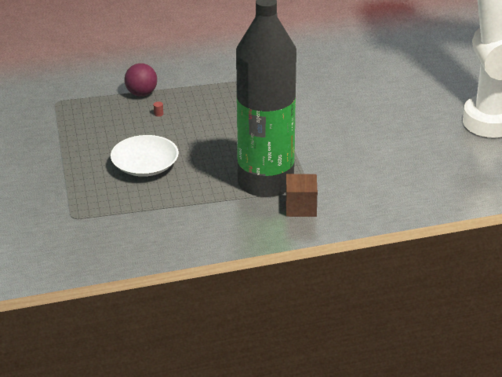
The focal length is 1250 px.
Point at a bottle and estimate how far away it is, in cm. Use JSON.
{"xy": [265, 104], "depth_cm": 181.2}
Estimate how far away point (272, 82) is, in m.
1.791
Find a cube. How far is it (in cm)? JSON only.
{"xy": [301, 195], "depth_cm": 184.8}
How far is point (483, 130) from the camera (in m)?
2.032
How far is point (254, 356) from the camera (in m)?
1.661
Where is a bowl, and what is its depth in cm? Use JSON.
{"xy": [144, 155], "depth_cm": 199.6}
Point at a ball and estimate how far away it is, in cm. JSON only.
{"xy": [140, 79], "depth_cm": 211.0}
